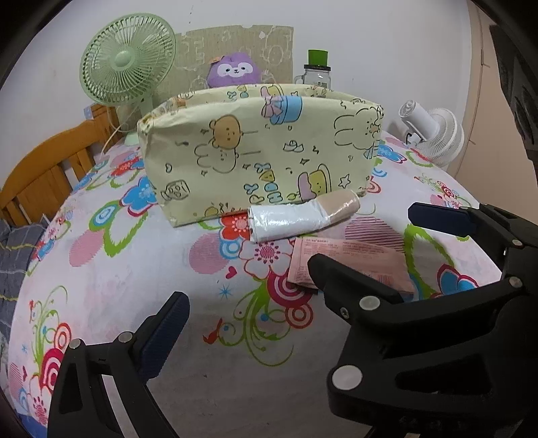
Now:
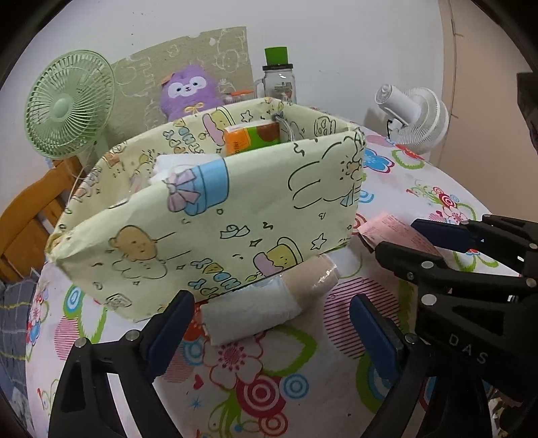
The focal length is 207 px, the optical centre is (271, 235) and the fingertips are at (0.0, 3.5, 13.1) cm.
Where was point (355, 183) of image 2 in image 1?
[375, 142]
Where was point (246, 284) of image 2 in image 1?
[286, 202]
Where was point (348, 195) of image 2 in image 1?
[369, 149]
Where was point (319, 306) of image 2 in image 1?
[342, 228]
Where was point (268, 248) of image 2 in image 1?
[311, 170]
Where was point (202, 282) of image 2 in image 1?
[255, 187]
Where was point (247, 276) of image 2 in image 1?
[289, 193]
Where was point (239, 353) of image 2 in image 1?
[274, 250]
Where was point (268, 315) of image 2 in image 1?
[303, 221]
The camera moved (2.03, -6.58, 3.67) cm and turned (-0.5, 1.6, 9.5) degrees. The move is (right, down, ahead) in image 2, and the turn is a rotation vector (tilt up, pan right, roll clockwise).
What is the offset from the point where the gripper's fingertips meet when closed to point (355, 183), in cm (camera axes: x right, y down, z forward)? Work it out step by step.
Match in image 1: (375, 142)
Lens distortion: too large to triangulate
Estimated depth ~ 12.0 cm
Right of the camera ~ 5.3 cm
Down from the camera ~ -3.3 cm
Offset = (right, down, depth) - fingertips = (5.3, -3.3, 12.0) - (0.0, 3.5, 13.1) = (5.3, -6.8, -1.1) cm
Between the fingers? no
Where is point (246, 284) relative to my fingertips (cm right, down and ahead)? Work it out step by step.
Match in image 1: (286, 202)
Lens distortion: small
Without the rotation = (286, 202) rotated by (0.5, -1.6, -9.5) degrees = (274, 199)
Disparity in y = 199 - 284 = -85 px
Pixels from centre = 199 - 235 = -36 px
Depth = (focal length * move down - pixels from centre * move ahead) / disparity = (207 * (-6.58) - (-36) * 3.67) / (-85) = (-1362.06 - (-132.12)) / (-85) = -1229.94 / (-85) = 14.5 cm
Right of the camera = (x - centre x) * depth / focal length = (246 - 271) * 14.5 / 207 = -1.8 cm
Down from the camera = (y - centre y) * depth / focal length = (284 - 235) * 14.5 / 207 = 3.4 cm
Offset = (right, down, depth) - fingertips = (-1.8, 3.4, 14.5) - (0.0, 3.5, 13.1) = (-1.8, -0.1, 1.4) cm
Between the fingers? maybe
